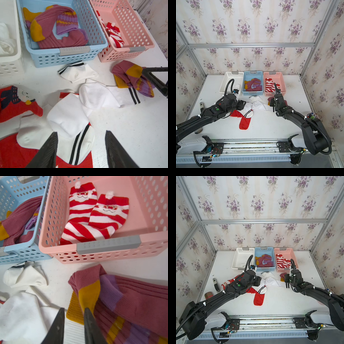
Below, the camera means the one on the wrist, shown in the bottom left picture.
> To center the gripper on the maroon sock at column 140, row 304, go left or right?
Right
> I'd like the distance from the camera to the maroon sock at column 140, row 304.
0.130 metres
